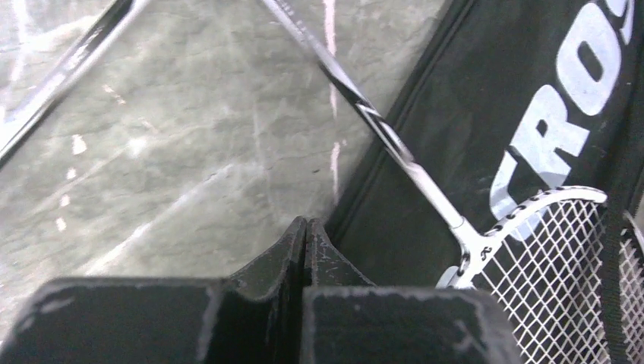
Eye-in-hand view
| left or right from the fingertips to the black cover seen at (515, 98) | right |
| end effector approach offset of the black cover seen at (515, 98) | 6.7 centimetres |
